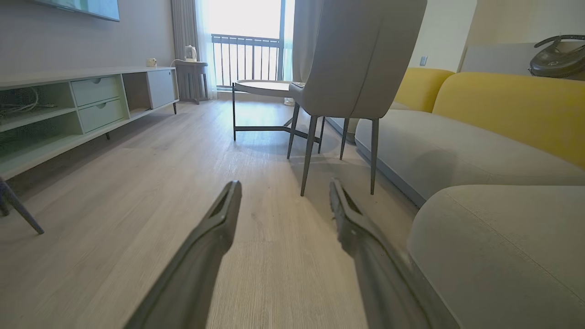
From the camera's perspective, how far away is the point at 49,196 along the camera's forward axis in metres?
1.02

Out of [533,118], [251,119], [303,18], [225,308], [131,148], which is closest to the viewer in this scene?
[225,308]

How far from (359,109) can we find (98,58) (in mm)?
2422

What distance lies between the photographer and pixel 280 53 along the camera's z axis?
12.524 ft

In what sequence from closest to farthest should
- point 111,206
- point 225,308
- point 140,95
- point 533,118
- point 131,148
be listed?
point 225,308
point 111,206
point 533,118
point 131,148
point 140,95

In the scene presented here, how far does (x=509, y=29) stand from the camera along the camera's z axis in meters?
1.90

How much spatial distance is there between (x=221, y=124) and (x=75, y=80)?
122.9 cm

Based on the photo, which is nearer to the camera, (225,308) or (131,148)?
(225,308)

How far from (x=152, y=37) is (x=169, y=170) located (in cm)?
257.3

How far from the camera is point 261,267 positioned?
0.73 m

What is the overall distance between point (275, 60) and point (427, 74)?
8.676ft

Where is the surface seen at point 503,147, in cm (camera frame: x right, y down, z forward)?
(91.6, -3.7, 92.7)

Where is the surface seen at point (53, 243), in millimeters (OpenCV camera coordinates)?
(-873, 321, 766)

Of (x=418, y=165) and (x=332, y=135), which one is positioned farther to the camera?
(x=332, y=135)

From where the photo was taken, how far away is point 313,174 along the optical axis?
4.531 feet

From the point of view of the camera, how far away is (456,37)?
2.04 m

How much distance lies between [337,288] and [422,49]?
281.1cm

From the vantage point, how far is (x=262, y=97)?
3.77 metres

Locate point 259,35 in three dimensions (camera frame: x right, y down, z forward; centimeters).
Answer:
(-53.8, -204.8, 375.1)

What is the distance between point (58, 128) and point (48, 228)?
0.80 m

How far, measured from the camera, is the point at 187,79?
11.426 feet

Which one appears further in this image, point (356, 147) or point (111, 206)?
point (356, 147)

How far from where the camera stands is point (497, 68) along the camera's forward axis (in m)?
1.67
